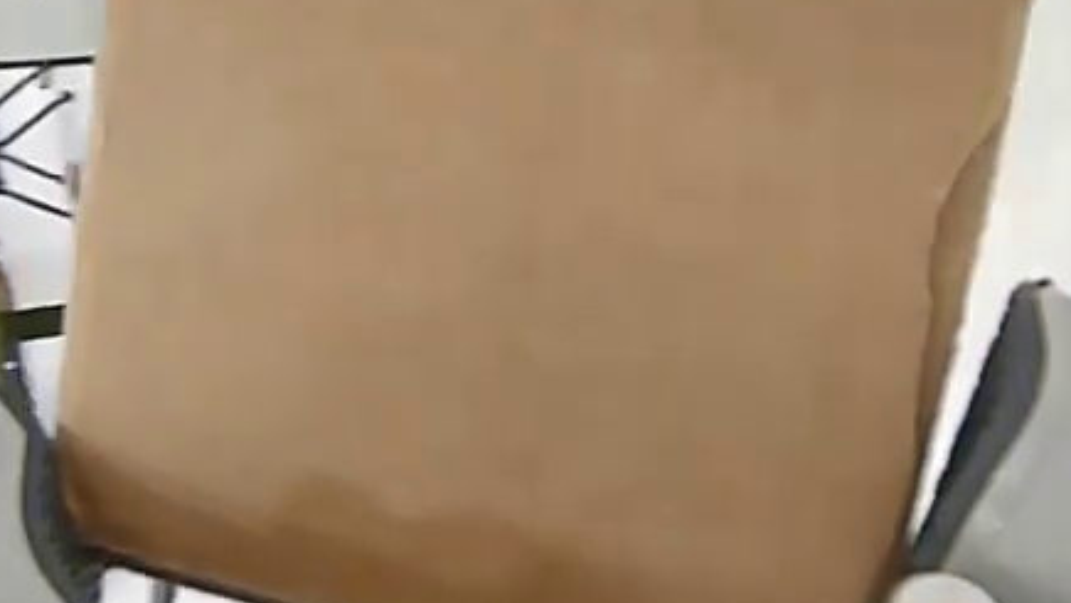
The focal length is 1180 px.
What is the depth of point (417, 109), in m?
0.104
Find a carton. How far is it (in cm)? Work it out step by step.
Pixel: (560, 161)
Edges: (92, 137), (972, 258)
Span in pixels = sqrt((972 - 92)^2 + (258 - 137)^2) = 888 px
Physical span ≈ 8.0 cm
Distance from the camera = focal length * physical span / span in pixels = 1180 * 8.0 / 888 = 10.6 cm
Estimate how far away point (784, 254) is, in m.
0.099
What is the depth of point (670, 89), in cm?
10.0
